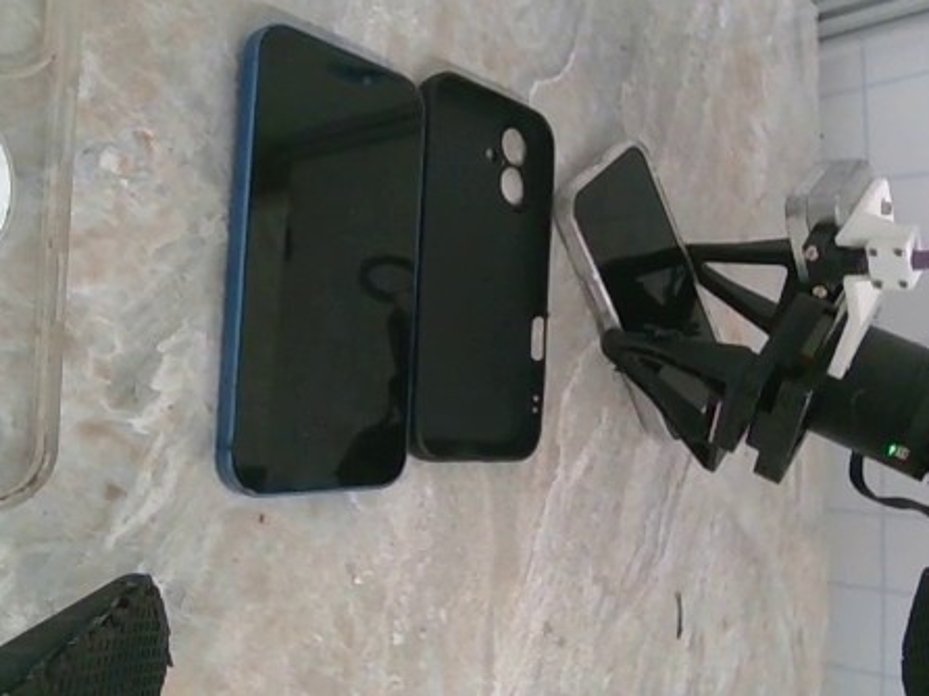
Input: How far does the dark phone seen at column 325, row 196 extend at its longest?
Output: 14.5 centimetres, roughly.
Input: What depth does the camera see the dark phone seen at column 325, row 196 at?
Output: About 26.5 centimetres from the camera.
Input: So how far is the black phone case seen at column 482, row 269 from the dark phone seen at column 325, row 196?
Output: I get 8.4 centimetres.
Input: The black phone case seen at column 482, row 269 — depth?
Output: Close to 33.2 centimetres.
